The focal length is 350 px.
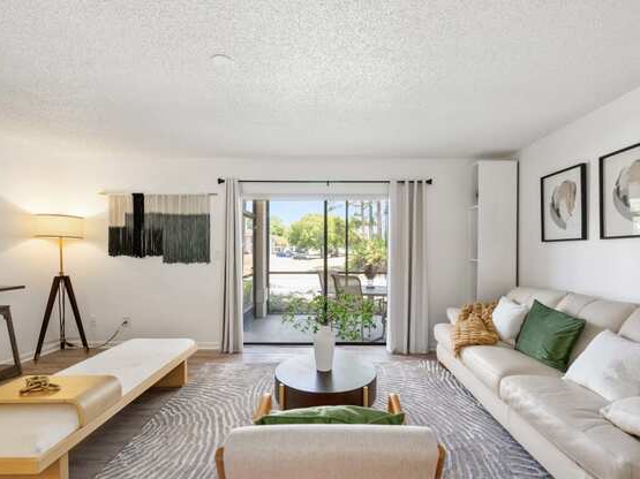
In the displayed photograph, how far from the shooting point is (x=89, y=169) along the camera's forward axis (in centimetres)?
456

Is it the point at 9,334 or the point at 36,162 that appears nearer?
the point at 9,334

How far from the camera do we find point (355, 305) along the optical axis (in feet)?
9.55

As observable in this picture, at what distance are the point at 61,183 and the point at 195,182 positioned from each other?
1680 mm

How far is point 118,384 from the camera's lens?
2318 mm

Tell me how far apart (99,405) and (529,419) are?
248 cm

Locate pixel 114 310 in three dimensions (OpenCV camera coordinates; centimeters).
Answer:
(-261, 91, 454)

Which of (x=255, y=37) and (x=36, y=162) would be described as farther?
(x=36, y=162)

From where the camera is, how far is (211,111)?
294 cm

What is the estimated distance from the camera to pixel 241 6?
5.41 ft

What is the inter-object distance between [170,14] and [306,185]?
2812 millimetres

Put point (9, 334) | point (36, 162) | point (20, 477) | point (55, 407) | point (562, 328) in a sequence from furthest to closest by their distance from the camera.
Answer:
point (36, 162) > point (9, 334) > point (562, 328) > point (55, 407) > point (20, 477)

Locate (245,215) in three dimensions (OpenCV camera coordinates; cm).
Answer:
(-108, -35, 510)

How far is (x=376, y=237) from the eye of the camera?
4.81 metres

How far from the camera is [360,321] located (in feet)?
9.75

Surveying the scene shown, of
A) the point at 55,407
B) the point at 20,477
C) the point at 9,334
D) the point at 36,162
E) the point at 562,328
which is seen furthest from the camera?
the point at 36,162

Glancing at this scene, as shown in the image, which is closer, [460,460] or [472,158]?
[460,460]

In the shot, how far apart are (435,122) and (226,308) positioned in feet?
10.5

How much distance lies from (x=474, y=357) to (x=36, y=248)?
492cm

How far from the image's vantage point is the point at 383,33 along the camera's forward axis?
1829 mm

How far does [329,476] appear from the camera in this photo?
1001mm

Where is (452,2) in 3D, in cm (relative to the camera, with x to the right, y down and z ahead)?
(62, -110, 158)

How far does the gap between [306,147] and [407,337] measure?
8.53 ft
